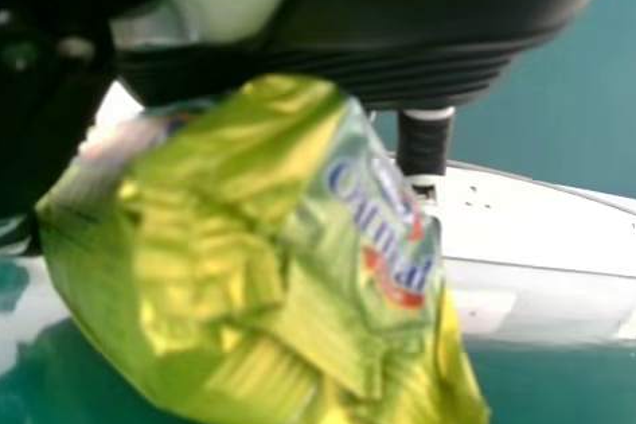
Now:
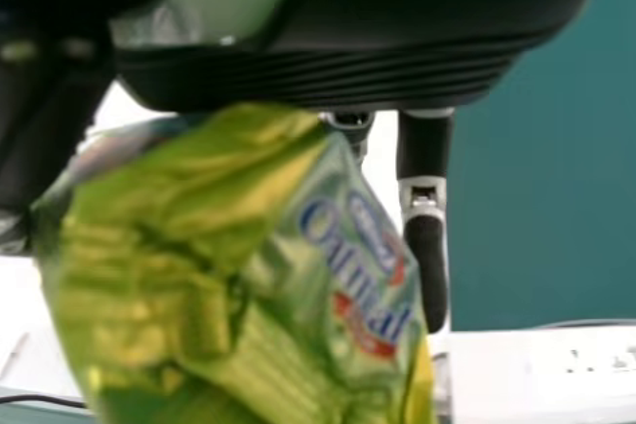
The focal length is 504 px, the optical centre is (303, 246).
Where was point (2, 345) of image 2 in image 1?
out of view
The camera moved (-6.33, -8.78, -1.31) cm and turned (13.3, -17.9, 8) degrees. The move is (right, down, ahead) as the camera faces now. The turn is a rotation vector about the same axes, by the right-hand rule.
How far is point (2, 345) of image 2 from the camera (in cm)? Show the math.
Same point in image 1: out of view, so can't triangulate
Depth ≈ 64.4 cm
